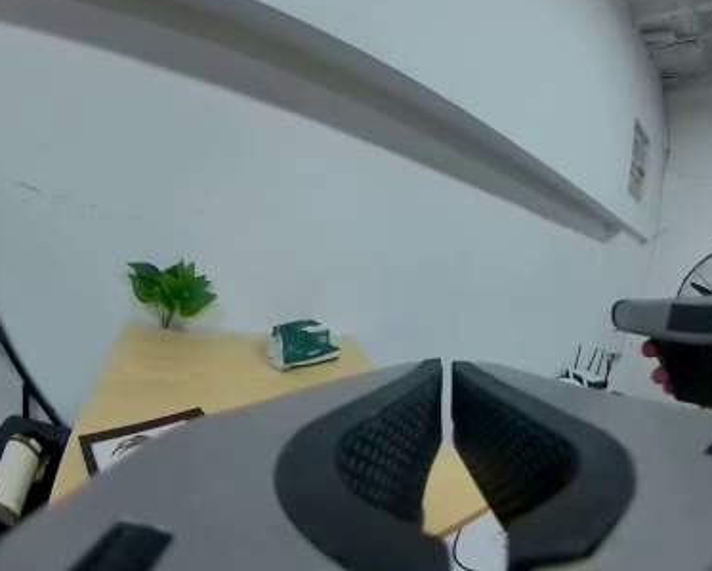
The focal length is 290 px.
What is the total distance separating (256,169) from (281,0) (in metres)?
0.396

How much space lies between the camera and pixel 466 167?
930 mm

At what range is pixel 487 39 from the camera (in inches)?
24.69

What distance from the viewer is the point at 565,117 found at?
2.779 ft

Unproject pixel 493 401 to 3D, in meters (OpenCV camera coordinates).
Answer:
(0.038, 0.036, 0.078)

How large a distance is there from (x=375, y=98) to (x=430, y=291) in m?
0.678

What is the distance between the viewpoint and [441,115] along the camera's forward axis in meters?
0.771

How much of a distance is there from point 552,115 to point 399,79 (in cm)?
70.3

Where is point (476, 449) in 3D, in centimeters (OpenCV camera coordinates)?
(3.7, 5.8, 9.0)

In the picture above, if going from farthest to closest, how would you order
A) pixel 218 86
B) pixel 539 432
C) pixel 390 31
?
pixel 218 86
pixel 390 31
pixel 539 432

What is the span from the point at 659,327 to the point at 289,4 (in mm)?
793

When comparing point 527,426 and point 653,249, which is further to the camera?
point 653,249

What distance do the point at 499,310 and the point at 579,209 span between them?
85.7cm

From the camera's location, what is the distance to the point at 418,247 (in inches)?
37.50

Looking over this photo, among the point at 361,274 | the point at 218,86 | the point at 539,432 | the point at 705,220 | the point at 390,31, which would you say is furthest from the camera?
the point at 705,220

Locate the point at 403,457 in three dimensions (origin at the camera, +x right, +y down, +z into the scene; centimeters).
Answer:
(1.2, 5.4, 8.6)

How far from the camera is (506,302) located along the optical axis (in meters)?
1.220

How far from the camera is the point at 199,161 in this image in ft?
2.170

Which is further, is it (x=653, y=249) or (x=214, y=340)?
(x=653, y=249)

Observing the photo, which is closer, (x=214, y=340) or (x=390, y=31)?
(x=390, y=31)

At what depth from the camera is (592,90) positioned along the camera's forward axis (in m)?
0.882

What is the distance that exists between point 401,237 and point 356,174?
0.252 metres

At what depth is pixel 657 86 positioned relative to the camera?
124.0 centimetres
